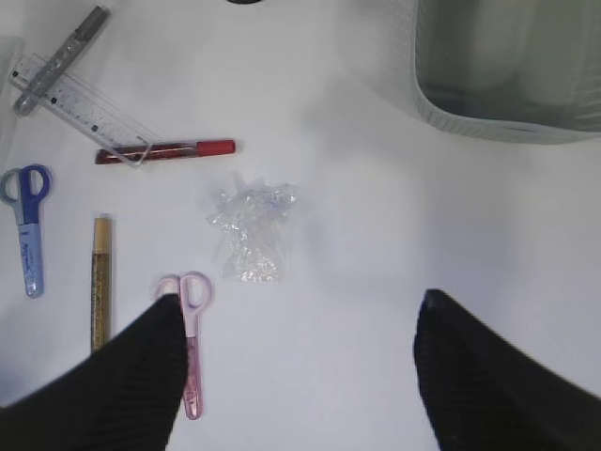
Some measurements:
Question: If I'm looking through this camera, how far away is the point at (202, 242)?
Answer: 16.3 in

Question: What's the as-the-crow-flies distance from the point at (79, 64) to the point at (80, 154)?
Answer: 3.5 in

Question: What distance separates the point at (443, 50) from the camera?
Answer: 15.4 in

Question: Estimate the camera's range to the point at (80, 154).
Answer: 17.3 in

